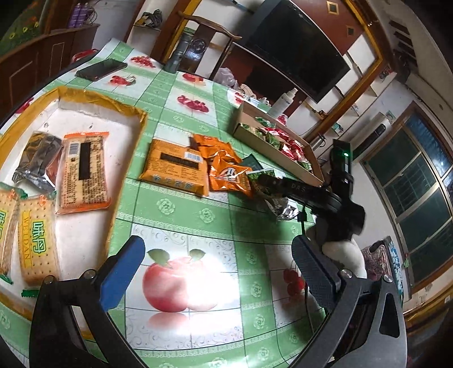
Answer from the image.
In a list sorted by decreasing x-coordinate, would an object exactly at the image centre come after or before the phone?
Before.
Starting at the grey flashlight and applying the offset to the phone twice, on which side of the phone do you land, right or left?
Left.
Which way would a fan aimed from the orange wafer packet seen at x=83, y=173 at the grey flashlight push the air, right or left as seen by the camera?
Right.
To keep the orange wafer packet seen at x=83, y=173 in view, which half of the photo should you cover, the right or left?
Right.
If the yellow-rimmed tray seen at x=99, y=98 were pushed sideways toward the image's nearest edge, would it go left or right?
Left.
